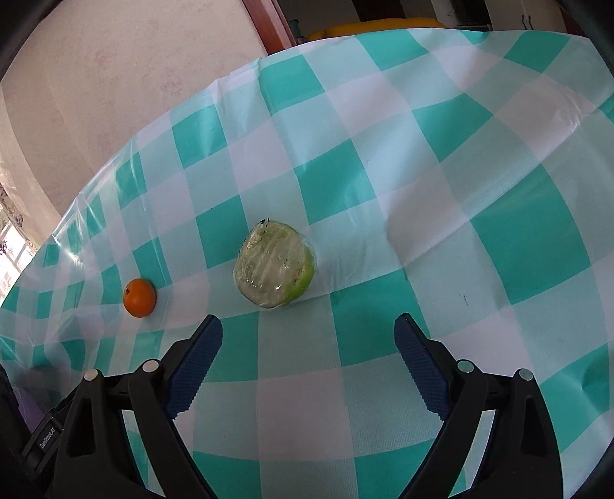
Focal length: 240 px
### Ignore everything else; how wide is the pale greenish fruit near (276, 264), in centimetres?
5.4

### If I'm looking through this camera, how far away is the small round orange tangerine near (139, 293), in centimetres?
21.1

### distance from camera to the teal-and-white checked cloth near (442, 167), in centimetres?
13.6

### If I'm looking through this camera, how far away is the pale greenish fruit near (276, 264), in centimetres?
15.5

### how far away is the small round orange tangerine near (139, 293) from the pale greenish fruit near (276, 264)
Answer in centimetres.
18.0

